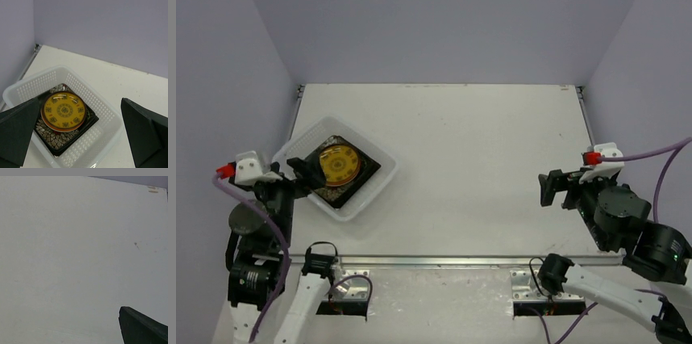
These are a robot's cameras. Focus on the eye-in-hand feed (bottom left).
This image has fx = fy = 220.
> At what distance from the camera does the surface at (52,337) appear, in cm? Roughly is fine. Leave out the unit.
46
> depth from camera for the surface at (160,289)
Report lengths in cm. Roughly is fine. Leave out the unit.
57
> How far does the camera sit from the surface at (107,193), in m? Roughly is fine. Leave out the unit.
0.73
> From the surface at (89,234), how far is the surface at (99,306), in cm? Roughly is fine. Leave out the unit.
21
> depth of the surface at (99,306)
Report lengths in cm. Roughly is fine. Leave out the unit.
52
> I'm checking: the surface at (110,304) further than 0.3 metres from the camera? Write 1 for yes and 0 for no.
1
